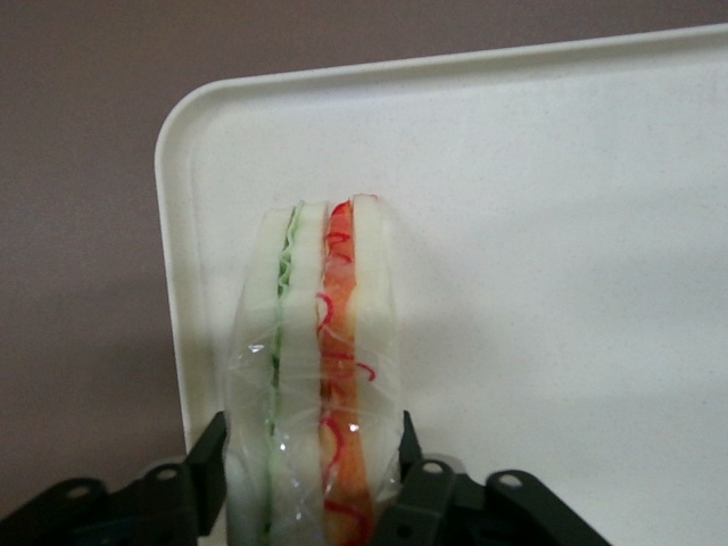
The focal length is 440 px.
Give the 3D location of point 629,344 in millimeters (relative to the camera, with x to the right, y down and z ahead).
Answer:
(111, 28, 185)

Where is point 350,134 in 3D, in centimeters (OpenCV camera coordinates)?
(-0.7, -6.2, 18.9)

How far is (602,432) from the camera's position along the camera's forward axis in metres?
0.188

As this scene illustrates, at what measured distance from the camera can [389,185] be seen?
18.9 centimetres

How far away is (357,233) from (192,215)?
0.258 ft

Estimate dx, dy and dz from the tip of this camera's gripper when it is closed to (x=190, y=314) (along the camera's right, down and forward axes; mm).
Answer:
(-67, -36, 33)

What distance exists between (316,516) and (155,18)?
0.212m

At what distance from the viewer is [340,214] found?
0.176 m

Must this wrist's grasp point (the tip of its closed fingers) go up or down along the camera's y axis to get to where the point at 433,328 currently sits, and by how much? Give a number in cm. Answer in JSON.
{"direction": "up", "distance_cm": 3.1}

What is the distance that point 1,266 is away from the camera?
0.677ft

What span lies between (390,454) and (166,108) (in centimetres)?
17.5

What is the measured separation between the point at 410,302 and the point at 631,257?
0.095 metres

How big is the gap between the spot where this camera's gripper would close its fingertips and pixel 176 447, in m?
0.091

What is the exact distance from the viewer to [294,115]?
0.624ft

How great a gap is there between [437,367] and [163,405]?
0.419 ft

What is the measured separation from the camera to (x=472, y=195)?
0.613 feet

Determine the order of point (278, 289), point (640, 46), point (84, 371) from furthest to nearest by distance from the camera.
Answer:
point (84, 371) > point (640, 46) > point (278, 289)

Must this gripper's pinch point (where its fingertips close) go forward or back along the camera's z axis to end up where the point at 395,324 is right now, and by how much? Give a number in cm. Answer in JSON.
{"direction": "forward", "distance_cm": 2.8}

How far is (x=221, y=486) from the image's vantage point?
134 millimetres

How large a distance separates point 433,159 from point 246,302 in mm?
98

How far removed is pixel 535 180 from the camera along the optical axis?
7.29 inches

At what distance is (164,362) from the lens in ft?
0.668

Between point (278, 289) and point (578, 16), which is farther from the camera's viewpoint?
point (578, 16)

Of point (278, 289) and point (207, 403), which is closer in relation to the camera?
point (278, 289)

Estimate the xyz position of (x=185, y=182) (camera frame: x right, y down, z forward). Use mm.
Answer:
(-80, -42, 194)

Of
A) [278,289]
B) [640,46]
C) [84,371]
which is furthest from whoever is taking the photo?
[84,371]
